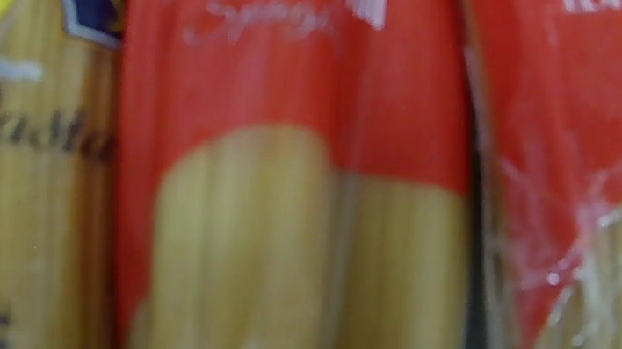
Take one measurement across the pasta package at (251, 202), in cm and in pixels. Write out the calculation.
Physical size ≈ 6.1 cm
Edges: (118, 201), (467, 206)
Size in pixels = √((467 - 118)² + (206 - 201)²) = 349 px
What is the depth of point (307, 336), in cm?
8.2
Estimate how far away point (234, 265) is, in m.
0.084
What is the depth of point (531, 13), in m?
0.097
